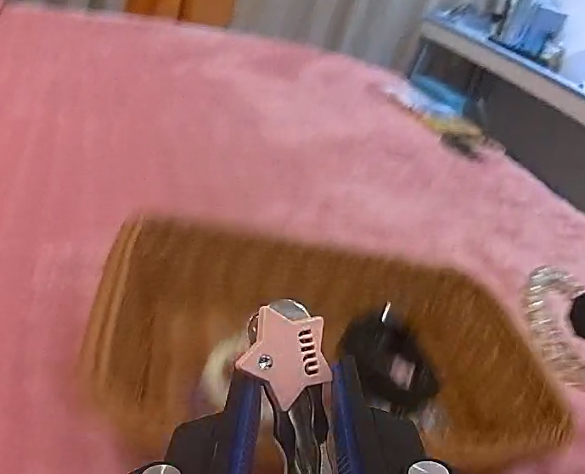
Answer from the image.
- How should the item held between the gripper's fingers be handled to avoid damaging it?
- It should be gripped gently but securely, without pressing hard on its decorative face.
- How far is the pink star hair clip @ (288, 354) from me, looking through this camera? Give it in centimeters. Reply in plain English.
- The pink star hair clip @ (288, 354) appears at a camera distance of 12.1 centimeters.
- Checking: how far is the spot at (289, 424) from my camera right now? Give it in centimeters. Reply in plain English.
- The spot at (289, 424) has a depth from the camera of 11.7 centimeters.
- Which is the closer of the two, the spot at (244, 170) or the spot at (112, 411)? Reply in plain English.
- Looking at the spot at (244, 170) and the spot at (112, 411), what sits nearer the lens is the spot at (112, 411).
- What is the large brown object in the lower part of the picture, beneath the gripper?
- It is a brown basket or open container with several small items inside.
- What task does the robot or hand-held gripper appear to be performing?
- Moving small accessories into or out of a basket.
